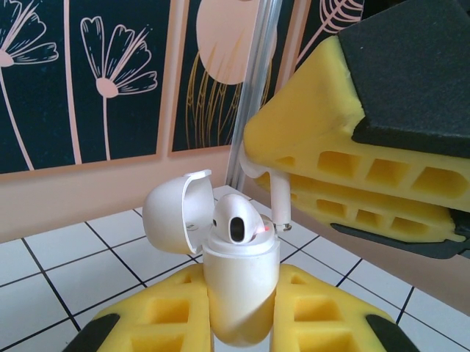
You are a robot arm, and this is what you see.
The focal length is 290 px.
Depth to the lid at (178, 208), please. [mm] Roughly 77 mm.
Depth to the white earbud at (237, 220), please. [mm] Roughly 73 mm.
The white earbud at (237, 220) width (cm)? My estimate is 1.2 cm.
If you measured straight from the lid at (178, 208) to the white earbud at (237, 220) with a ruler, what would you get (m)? I get 0.016 m.
